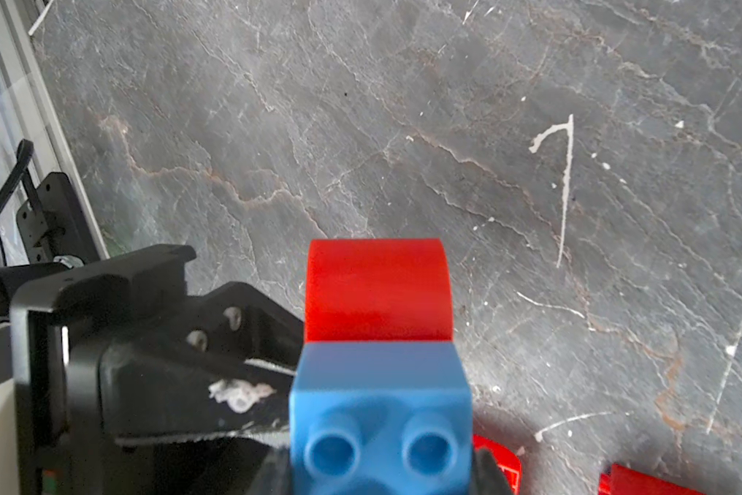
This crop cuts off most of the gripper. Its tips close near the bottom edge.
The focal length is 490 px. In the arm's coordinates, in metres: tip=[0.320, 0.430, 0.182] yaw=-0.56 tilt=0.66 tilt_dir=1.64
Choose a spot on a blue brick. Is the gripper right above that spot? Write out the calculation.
Blue brick: pixel (378, 400)
Going straight down, the gripper lands at: (392, 472)
Offset right in the image ~ 0.003 m
Offset up in the image ~ 0.017 m
Image right, in the arm's axes = (cos(yaw), sin(yaw)) = (cos(-0.56), sin(-0.56)) = (0.847, -0.531)
Image up, in the arm's axes = (-sin(yaw), cos(yaw)) = (0.531, 0.847)
Move = offset right * image right + offset up * image up = 0.003 * (0.847, -0.531) + 0.017 * (0.531, 0.847) = (0.012, 0.013) m
Goal = tip + move = (0.320, 0.430) + (0.012, 0.013) = (0.332, 0.443) m
Length of the move = sqrt(0.012**2 + 0.013**2) = 0.018 m
Lined up (within 0.02 m)? 0.018 < 0.02, so yes
